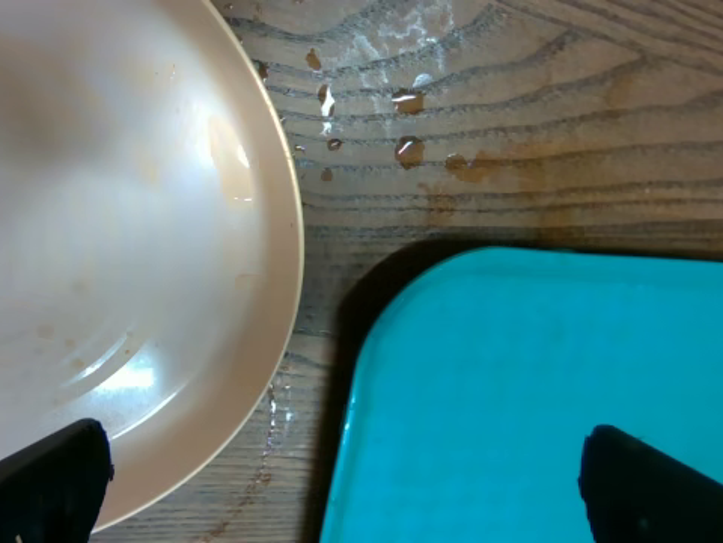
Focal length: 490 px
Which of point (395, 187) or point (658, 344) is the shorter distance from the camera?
Pretty sure it's point (395, 187).

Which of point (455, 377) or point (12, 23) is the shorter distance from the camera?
Pretty sure it's point (12, 23).

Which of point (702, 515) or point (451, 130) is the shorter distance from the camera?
Pretty sure it's point (702, 515).

